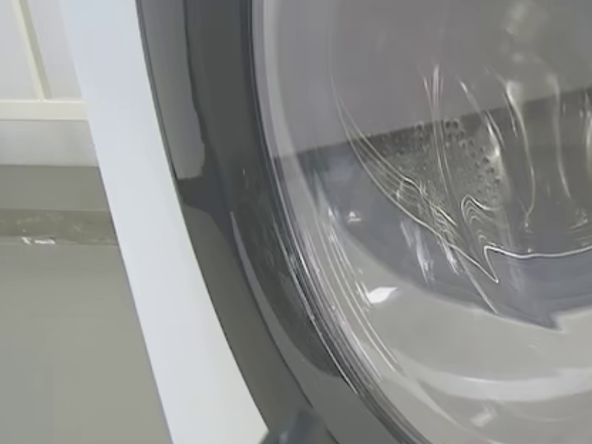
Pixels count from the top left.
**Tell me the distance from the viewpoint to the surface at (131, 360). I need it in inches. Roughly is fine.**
41 inches from the camera.

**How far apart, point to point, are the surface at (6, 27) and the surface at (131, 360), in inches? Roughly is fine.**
My estimate is 24 inches.

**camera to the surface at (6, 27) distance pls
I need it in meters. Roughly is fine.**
About 1.32 meters.

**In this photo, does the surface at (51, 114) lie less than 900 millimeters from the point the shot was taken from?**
no

